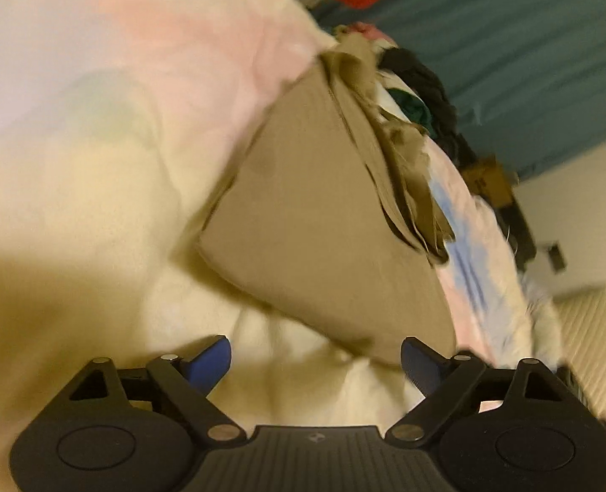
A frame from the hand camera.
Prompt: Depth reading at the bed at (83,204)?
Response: 117 millimetres

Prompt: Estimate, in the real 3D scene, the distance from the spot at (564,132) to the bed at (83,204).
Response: 2288 millimetres

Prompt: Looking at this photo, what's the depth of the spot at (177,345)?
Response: 130 millimetres

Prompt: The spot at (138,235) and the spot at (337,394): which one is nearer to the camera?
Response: the spot at (138,235)

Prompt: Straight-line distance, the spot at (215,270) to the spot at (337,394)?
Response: 105 millimetres

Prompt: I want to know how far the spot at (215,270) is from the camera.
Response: 146 millimetres

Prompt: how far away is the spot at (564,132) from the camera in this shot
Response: 1383 millimetres

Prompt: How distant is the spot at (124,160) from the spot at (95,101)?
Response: 46 millimetres

